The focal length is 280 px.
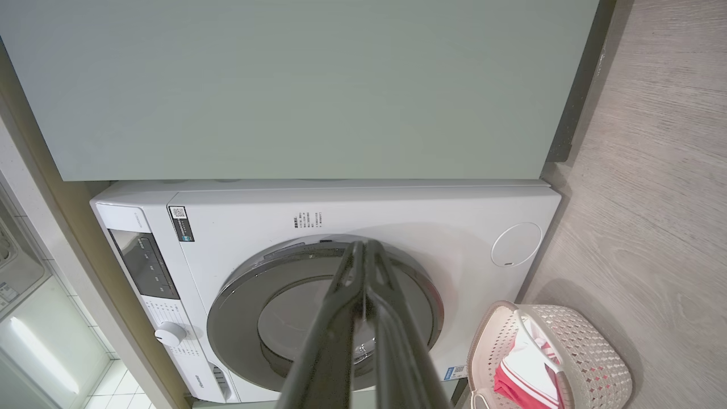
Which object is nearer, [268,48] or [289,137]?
[268,48]

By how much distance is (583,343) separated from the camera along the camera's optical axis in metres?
0.46

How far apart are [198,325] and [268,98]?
50.1 cm

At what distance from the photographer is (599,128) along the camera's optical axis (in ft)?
1.63

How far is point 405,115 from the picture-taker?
17.23 inches

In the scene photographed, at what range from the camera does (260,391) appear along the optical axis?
0.77m

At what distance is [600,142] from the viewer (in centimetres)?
49.8

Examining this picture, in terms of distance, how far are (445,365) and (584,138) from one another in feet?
2.19

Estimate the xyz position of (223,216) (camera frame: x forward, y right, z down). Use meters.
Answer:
(0.468, -0.239, -0.020)

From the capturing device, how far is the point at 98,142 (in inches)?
15.47

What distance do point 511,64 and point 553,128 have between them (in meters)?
0.15

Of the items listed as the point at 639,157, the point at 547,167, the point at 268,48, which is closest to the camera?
the point at 268,48

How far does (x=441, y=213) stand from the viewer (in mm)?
526

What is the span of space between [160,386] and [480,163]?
2.999 feet

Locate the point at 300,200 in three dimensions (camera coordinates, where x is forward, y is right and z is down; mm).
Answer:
(474, -110, -47)

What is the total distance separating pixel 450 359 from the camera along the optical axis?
2.608 ft

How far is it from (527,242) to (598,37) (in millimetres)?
383

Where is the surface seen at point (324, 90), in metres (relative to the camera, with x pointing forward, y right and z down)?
(0.403, -0.059, -0.202)

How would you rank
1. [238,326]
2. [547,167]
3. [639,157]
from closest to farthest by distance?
1. [639,157]
2. [238,326]
3. [547,167]

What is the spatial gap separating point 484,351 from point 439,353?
0.451 ft

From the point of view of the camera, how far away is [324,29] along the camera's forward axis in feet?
1.20

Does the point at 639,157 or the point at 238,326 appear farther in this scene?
the point at 238,326
